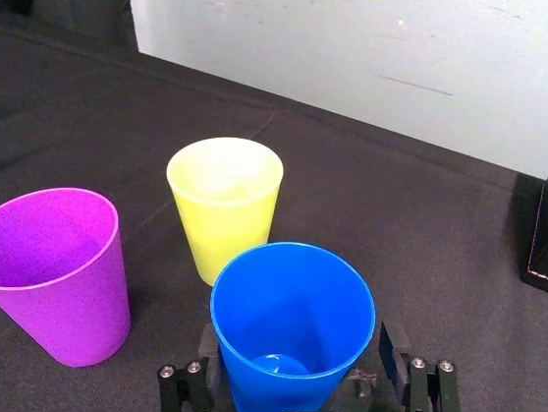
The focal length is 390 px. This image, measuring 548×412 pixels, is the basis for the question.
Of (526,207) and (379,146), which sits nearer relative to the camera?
(526,207)

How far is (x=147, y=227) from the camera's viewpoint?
0.292 meters

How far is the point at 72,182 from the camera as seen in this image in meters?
0.329

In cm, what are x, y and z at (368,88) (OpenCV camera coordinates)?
(16.8, -20.7, 68.5)

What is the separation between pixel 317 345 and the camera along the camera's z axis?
0.194 metres

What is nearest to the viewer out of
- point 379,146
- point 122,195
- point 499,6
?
point 122,195

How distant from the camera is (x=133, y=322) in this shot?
0.759ft

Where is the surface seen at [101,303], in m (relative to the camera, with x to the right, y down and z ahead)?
(-0.080, 0.045, 0.180)

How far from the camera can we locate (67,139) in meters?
0.379

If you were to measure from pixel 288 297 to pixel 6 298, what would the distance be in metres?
0.116

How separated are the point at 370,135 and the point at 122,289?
0.998 ft

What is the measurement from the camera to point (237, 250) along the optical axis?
0.221 meters

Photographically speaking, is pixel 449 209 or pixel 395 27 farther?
pixel 395 27

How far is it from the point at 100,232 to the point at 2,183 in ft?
0.591

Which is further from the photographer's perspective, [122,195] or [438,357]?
[122,195]

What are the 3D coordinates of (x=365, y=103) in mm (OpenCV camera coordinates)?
(167, -186, 703)

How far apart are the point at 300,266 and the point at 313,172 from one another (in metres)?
0.193

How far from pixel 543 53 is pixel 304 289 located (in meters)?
0.547

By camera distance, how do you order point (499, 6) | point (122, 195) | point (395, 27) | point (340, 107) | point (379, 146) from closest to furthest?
point (122, 195), point (379, 146), point (499, 6), point (395, 27), point (340, 107)

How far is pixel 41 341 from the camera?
187mm

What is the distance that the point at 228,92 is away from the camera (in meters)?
0.473

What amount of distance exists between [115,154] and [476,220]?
325 mm

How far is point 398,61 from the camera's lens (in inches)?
24.81
